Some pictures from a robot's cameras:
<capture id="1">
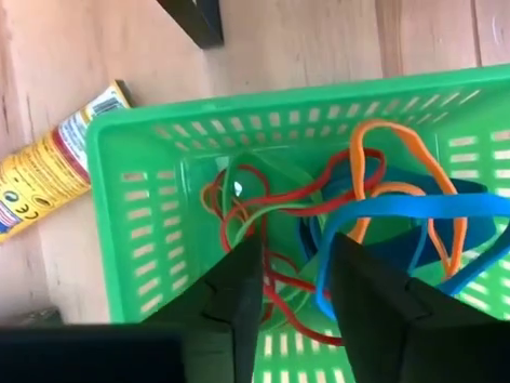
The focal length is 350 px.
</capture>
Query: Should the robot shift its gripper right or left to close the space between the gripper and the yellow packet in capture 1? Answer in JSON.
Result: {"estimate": "left"}
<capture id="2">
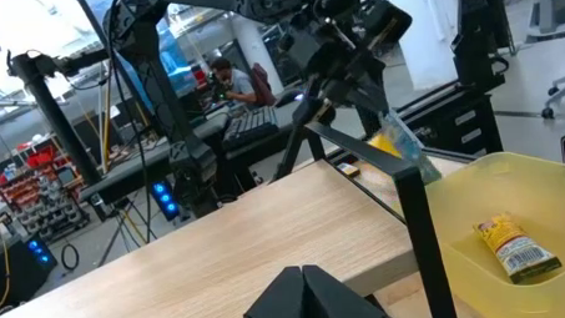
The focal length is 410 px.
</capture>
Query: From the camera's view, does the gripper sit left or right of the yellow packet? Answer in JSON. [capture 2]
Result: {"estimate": "left"}
